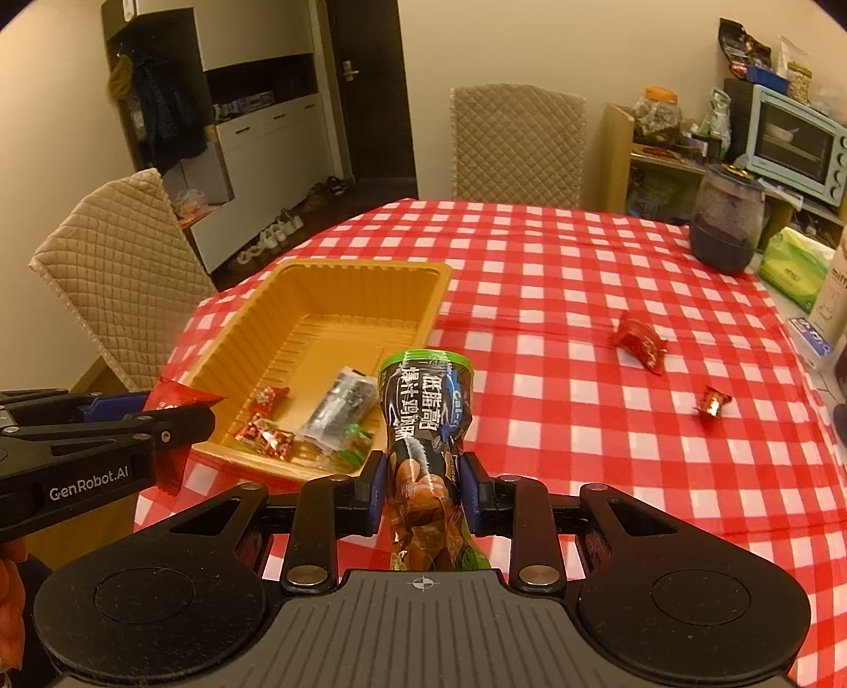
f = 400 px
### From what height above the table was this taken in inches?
10.8

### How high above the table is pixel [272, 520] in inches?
7.6

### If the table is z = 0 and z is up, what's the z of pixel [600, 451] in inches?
0.0

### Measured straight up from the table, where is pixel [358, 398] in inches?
0.8

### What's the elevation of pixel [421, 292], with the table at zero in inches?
1.5

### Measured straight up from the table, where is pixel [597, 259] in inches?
0.0

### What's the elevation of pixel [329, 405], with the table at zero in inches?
0.9

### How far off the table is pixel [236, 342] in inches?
2.0

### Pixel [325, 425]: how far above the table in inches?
0.9

